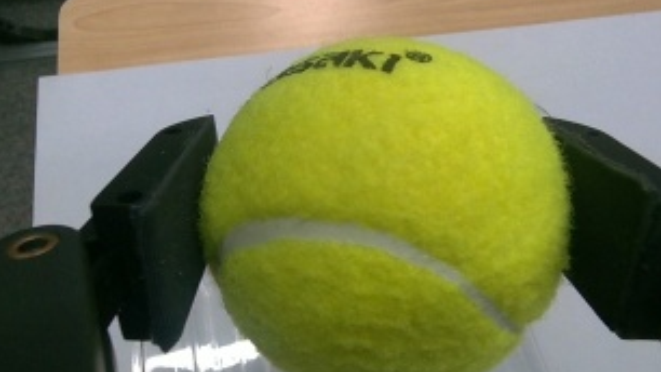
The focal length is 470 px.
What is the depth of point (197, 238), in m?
0.095
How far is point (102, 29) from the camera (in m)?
0.319
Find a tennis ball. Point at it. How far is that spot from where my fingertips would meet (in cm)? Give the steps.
Where the fingertips would meet: at (366, 170), depth ≈ 10.8 cm
Tennis ball: at (385, 197), depth ≈ 7.0 cm
Ahead = object depth − fingertip depth = 7.0 − 10.8 = -3.8 cm
Right of the fingertips ≈ 0.1 cm
Down from the fingertips ≈ 0.6 cm
Distance = √(ahead² + right² + down²) = √((-3.8)² + 0.1² + 0.6²) = 3.8 cm
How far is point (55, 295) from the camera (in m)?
0.064
